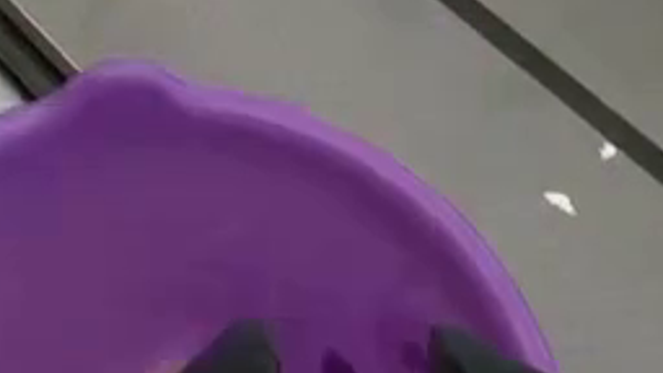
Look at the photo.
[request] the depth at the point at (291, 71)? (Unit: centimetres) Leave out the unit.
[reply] 149.6
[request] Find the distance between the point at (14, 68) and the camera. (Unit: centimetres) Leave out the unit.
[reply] 34.7
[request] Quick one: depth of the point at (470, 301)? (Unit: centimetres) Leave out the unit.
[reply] 19.8
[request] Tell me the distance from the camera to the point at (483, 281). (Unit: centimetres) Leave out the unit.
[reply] 19.5
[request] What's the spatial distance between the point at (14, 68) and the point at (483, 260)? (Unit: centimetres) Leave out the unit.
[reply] 23.6
